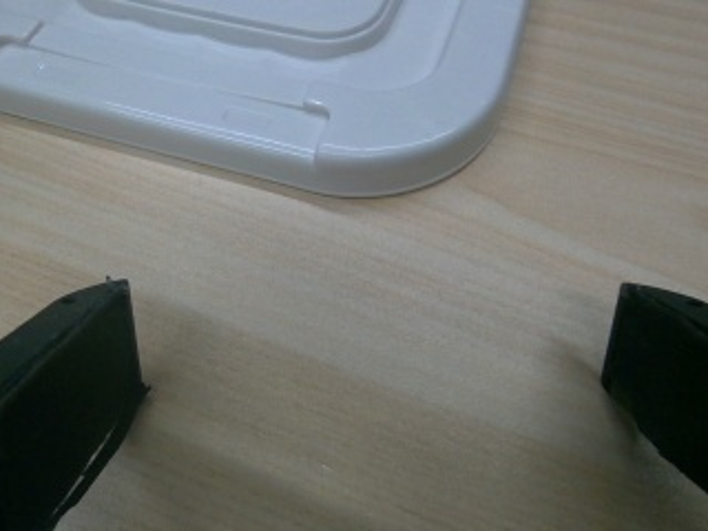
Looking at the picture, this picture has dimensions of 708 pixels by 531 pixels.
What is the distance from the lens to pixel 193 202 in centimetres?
11.5

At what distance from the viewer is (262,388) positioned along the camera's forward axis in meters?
0.096

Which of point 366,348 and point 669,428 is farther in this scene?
point 366,348

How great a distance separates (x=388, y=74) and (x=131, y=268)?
0.082 metres

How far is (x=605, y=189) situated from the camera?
0.122 meters

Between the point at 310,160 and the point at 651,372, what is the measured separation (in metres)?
0.077

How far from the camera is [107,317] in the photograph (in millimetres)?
70

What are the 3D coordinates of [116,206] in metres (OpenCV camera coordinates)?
(-0.058, -0.014, 0.114)

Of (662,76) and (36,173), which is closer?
(36,173)

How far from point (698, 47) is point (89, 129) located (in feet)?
0.572

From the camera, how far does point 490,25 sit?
0.430 feet

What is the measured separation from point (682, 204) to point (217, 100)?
0.116 metres

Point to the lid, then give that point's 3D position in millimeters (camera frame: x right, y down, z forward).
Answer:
[224,76], at (-34, -49, 122)

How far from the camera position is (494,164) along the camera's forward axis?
0.124 meters

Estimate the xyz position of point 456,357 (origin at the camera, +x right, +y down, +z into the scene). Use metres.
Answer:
(0.021, 0.019, 0.101)

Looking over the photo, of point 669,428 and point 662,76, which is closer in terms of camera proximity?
point 669,428

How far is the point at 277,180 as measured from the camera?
0.116m

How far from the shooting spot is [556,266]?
11.1cm
